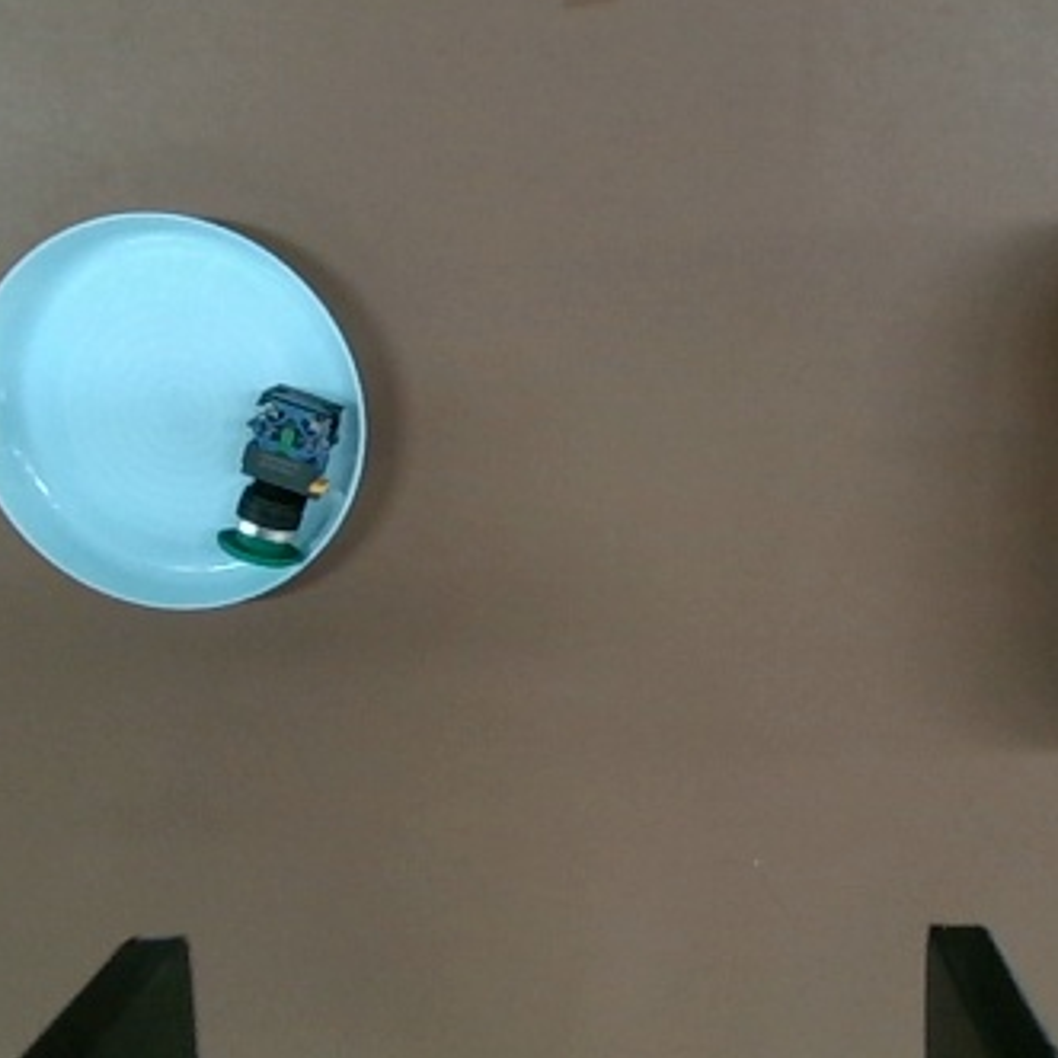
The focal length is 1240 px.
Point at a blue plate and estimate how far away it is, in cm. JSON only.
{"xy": [129, 343], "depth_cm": 57.7}
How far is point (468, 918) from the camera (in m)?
0.65
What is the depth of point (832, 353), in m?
0.57
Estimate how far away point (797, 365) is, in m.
0.57
